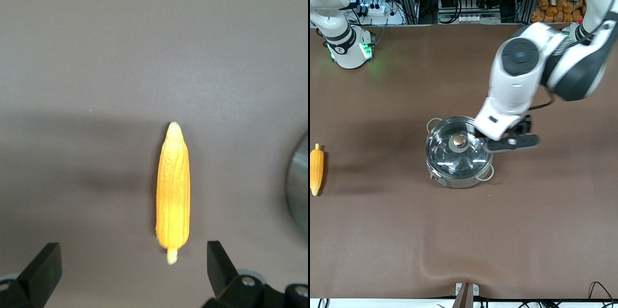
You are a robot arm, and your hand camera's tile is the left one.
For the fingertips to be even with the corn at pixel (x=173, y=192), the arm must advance 16.1cm.
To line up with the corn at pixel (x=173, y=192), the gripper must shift right.
